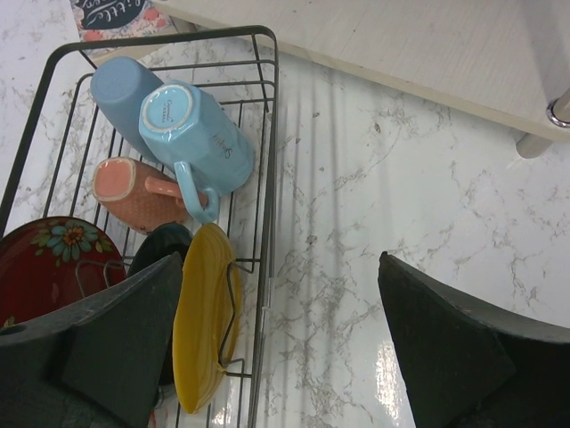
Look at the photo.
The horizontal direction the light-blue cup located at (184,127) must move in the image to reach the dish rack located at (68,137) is left.
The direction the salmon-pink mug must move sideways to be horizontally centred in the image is right.
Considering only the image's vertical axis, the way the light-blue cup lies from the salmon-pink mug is up.
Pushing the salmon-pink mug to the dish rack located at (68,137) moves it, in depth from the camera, farther
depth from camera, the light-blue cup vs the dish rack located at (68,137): closer
